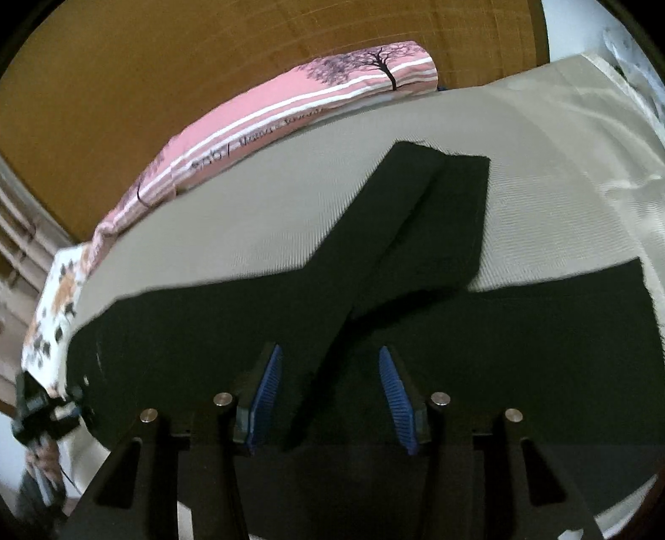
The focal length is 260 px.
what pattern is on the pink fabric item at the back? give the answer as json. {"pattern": "white stripes with a dark tree print and some lettering"}
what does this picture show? a fisheye view of a dark cloth lying partly folded on a pale cover, with two black gripper fingers in front and a pink striped fabric item at the back.
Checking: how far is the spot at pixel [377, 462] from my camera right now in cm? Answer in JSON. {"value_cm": 12}
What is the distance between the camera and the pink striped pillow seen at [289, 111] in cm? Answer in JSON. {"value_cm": 37}
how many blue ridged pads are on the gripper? there are two blue ridged pads.
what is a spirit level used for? it's used to check whether a surface is perfectly horizontal or vertical.
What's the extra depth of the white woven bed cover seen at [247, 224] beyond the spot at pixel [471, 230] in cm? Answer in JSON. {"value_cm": 12}
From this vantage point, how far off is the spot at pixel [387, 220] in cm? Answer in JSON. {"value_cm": 23}
